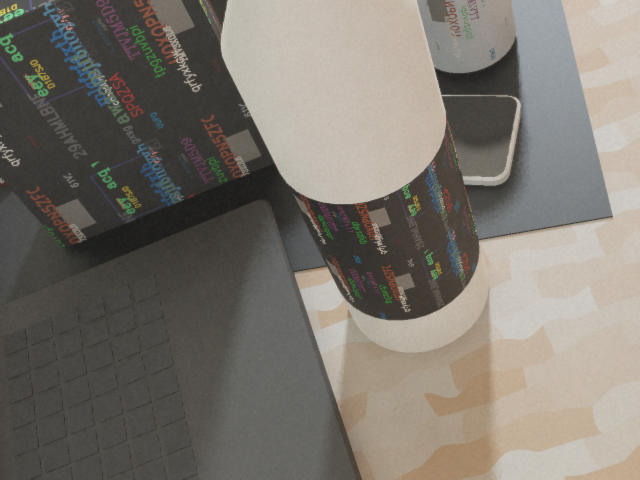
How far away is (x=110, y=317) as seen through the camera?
2.144ft

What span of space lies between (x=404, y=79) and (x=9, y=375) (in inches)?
14.37

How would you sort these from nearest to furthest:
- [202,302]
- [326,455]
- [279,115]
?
[279,115] < [326,455] < [202,302]

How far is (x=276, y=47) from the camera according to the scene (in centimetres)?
40.1

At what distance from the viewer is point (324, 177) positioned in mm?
455

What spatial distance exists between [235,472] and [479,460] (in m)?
0.138

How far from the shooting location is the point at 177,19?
588mm

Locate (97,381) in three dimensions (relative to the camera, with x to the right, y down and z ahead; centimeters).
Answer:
(-14.1, 9.0, 62.8)

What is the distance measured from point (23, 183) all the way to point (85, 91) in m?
0.087

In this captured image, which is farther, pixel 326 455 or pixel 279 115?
pixel 326 455

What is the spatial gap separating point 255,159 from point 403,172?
253 mm

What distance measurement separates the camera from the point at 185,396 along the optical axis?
1.986ft

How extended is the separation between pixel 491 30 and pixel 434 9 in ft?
0.150

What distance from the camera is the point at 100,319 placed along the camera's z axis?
656 mm

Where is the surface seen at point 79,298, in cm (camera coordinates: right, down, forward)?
(-16.3, 4.0, 67.1)

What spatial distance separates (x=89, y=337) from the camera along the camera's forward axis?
64.9 centimetres

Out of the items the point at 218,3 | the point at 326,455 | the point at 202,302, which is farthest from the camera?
the point at 218,3

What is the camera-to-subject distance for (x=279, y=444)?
0.570 meters

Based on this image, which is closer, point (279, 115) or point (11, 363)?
point (279, 115)

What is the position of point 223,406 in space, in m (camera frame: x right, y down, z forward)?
(-0.058, 0.100, 0.594)

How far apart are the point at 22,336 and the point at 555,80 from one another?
15.76 inches

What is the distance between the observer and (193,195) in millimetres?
709

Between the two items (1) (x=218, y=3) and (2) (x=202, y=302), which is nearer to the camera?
(2) (x=202, y=302)
